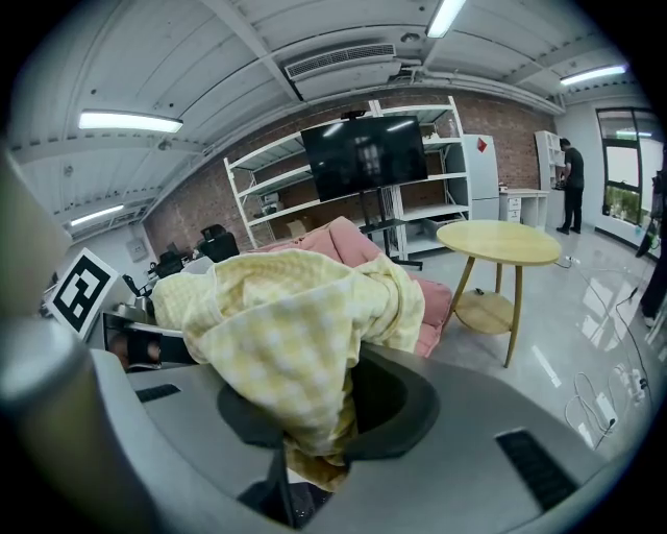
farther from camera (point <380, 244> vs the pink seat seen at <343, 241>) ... point <380, 244>
